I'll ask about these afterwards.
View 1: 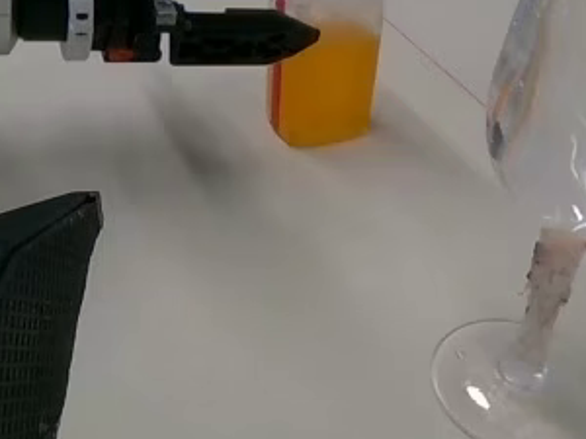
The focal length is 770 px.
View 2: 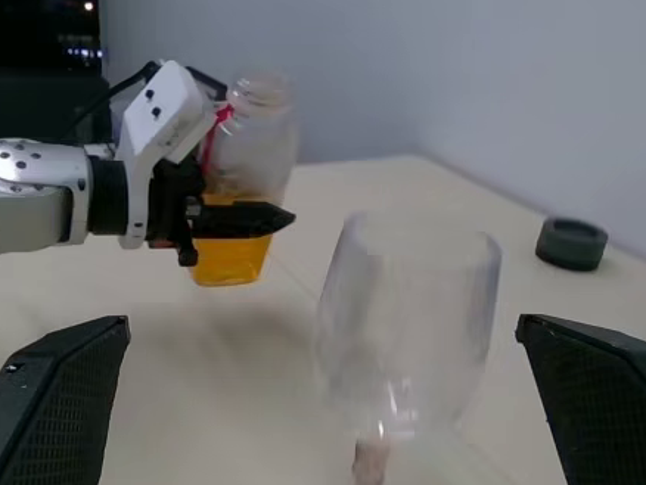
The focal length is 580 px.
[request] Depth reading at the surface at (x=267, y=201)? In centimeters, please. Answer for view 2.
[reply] It's about 38.5cm away.
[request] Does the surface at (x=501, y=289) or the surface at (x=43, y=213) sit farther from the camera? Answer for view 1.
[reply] the surface at (x=501, y=289)
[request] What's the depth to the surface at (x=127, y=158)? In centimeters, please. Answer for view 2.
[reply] Approximately 33.6cm.
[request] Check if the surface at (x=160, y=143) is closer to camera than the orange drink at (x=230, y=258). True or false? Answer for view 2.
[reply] True
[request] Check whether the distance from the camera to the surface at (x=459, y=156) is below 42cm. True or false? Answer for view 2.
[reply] False
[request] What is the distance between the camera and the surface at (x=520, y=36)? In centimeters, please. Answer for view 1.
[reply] It's about 21.2cm away.
